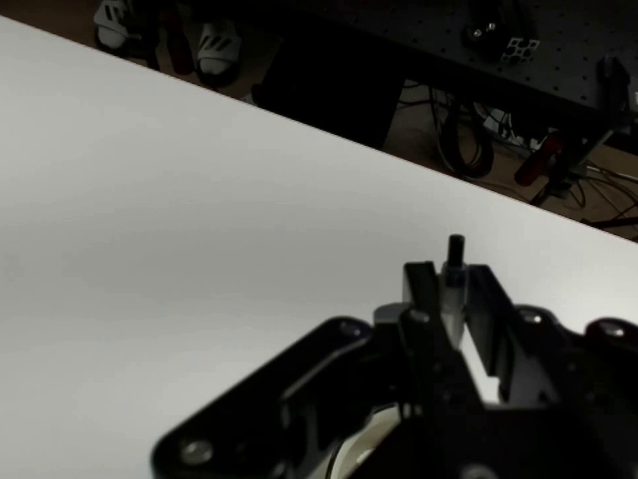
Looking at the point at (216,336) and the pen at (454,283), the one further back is the point at (216,336).
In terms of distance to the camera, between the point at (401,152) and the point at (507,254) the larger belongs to the point at (401,152).
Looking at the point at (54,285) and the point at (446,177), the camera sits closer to the point at (54,285).
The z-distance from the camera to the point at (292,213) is 42.9 cm.
